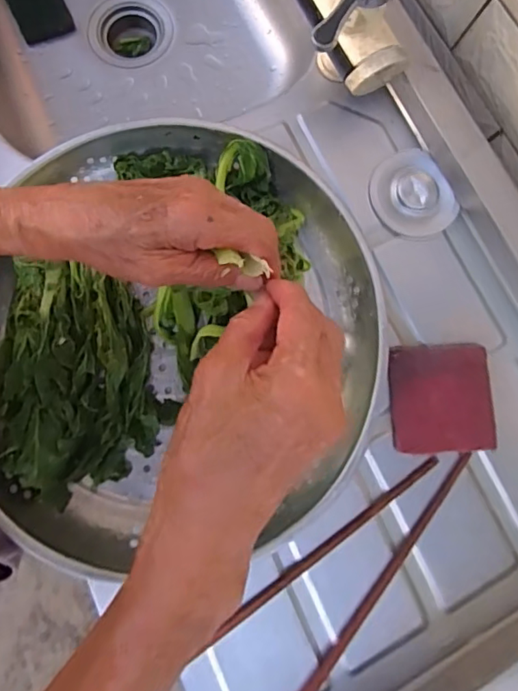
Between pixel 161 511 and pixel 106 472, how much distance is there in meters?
0.240

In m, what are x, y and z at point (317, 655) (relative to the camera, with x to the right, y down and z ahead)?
(0.044, 0.212, 0.512)

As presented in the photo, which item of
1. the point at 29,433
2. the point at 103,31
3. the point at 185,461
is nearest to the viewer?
the point at 185,461

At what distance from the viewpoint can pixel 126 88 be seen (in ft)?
1.966

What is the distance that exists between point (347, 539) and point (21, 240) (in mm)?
358

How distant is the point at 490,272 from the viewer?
0.503m

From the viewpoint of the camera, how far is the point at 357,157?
497 mm

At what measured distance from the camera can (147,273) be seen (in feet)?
0.856

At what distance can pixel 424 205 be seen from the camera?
1.605ft

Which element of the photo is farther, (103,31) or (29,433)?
(103,31)

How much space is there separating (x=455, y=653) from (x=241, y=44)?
63.2 centimetres

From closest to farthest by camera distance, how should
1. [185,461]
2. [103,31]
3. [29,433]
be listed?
1. [185,461]
2. [29,433]
3. [103,31]

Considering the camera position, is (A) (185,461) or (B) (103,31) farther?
(B) (103,31)

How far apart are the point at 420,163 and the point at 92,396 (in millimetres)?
358

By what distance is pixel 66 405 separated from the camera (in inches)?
17.41

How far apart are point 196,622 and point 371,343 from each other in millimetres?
274

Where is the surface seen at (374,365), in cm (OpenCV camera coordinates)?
(9.5, 0.2, 46.9)

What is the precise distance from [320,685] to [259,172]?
1.288ft

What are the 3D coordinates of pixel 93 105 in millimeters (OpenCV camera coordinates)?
(-206, -302, 600)

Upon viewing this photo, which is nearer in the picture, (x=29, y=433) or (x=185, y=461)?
(x=185, y=461)

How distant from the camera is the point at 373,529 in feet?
1.642

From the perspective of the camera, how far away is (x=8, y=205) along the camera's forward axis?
0.259 m

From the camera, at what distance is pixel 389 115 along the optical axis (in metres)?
0.496
